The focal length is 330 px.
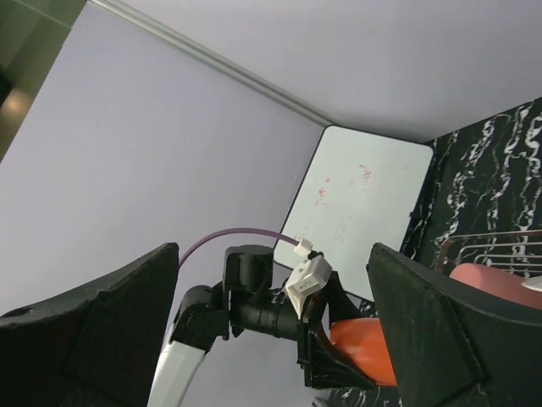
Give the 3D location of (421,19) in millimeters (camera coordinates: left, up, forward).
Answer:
(-248, 317, 554)

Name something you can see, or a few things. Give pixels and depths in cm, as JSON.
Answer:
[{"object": "mug", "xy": [364, 348], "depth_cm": 39.5}]

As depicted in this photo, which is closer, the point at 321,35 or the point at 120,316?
the point at 120,316

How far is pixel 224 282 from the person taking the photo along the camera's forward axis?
45.7 cm

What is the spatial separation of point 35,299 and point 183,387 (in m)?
0.498

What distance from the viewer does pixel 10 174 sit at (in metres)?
0.742

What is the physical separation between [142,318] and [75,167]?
0.804 meters

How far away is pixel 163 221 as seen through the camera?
823mm

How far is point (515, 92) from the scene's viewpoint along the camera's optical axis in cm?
63.7

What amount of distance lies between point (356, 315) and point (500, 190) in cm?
39.7

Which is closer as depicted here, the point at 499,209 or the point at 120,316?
the point at 120,316

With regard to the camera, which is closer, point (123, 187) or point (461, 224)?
point (461, 224)

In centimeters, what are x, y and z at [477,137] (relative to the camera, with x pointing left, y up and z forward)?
(-45.3, 15.5, 73.3)

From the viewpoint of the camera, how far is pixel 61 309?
0.076m

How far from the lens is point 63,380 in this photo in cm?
6.9

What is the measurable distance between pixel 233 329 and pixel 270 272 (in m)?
0.102

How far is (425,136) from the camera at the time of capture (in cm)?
88.0

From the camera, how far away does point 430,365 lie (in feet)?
0.293
